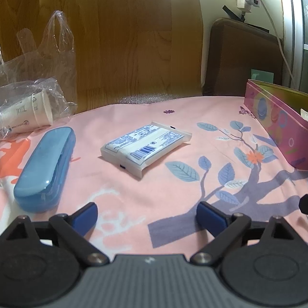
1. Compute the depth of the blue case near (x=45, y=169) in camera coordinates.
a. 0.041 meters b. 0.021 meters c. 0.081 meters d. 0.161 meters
d.
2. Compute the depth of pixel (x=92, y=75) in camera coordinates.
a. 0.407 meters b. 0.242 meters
a.
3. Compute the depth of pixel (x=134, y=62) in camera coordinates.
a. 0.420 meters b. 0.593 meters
a.
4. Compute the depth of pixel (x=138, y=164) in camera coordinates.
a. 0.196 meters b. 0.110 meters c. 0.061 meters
a.
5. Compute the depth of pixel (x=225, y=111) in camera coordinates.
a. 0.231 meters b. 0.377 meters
b.
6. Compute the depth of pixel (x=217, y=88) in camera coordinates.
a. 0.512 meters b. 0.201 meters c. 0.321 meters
a.
